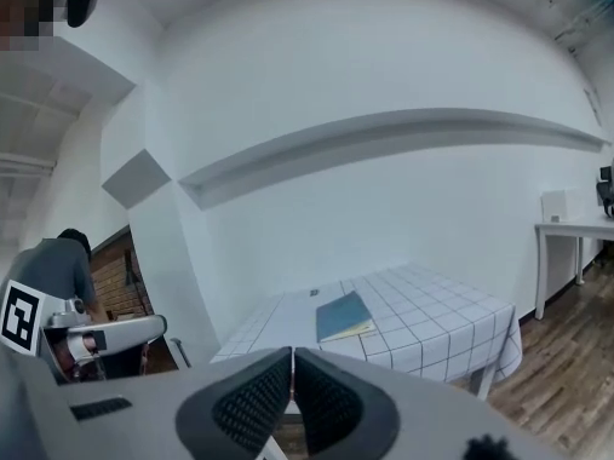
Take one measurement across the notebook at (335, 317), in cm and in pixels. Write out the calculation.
Real size ≈ 15.1 cm
Edge pixels: (316, 321), (367, 311)
Size in pixels = √((367 − 316)² + (321 − 311)²) = 52 px
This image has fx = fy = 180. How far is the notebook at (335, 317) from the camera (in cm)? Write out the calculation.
Depth = focal length × real size / size in pixels = 180 × 15.1 / 52 = 52.3 cm
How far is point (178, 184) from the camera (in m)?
0.781
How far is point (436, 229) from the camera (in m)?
0.786
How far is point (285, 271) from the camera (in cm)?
92.2
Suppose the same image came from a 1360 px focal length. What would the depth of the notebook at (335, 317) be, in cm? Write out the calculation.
Depth = focal length × real size / size in pixels = 1360 × 15.1 / 52 = 394.9 cm
